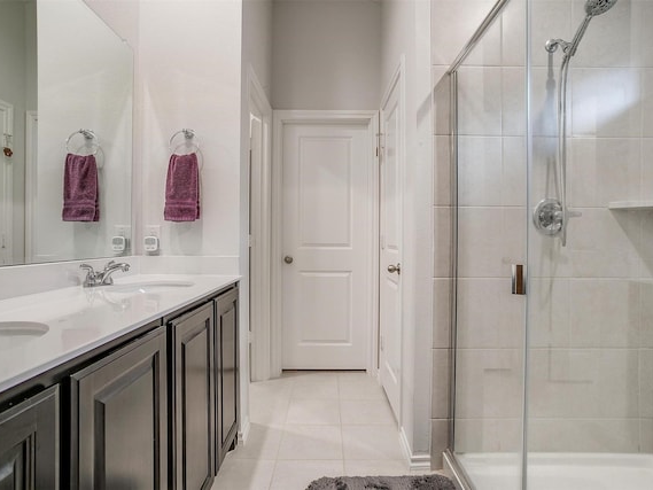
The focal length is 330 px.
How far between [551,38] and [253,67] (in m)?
1.47

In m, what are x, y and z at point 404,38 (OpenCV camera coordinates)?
(0.40, -1.06, 1.71)

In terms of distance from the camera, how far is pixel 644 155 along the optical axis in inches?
46.7

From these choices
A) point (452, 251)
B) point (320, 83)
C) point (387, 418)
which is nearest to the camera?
point (452, 251)

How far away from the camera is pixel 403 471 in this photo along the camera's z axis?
151 cm

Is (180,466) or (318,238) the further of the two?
(318,238)

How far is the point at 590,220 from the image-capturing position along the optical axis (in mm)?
1165

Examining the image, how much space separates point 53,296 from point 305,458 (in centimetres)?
127

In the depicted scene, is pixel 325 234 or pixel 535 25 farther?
pixel 325 234

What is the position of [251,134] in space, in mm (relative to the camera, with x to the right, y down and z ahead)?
(-532, -791, 2411)

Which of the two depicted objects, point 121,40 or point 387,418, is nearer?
point 121,40

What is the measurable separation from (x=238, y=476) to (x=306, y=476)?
0.31 meters

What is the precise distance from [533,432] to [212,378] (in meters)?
1.15

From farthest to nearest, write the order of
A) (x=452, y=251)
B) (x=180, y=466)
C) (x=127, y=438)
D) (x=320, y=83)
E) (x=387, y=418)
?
1. (x=320, y=83)
2. (x=387, y=418)
3. (x=452, y=251)
4. (x=180, y=466)
5. (x=127, y=438)

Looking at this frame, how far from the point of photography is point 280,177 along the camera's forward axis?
254 centimetres

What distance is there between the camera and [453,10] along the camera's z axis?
146cm

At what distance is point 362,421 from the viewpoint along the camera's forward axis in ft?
6.31

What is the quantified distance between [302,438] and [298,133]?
2.06 m

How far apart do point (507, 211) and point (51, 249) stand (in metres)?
1.69

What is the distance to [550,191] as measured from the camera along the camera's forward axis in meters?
1.11

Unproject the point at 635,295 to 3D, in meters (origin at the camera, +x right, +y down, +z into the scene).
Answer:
(1.13, 0.18, 1.19)

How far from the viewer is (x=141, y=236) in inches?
69.1

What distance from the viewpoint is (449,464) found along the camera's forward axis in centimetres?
146
